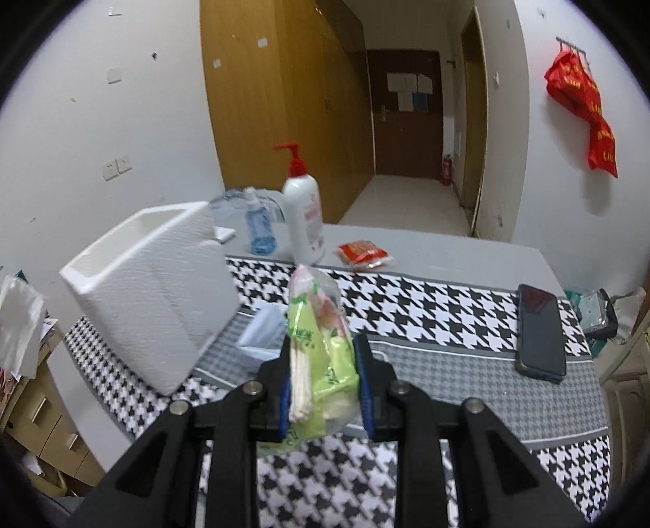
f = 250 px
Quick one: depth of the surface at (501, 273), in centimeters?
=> 34.5
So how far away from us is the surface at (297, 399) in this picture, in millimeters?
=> 78
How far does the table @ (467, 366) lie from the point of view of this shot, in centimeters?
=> 23.0
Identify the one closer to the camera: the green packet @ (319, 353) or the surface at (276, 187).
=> green packet @ (319, 353)
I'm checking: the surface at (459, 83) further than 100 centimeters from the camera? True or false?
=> true
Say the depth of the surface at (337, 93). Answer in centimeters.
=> 180.9
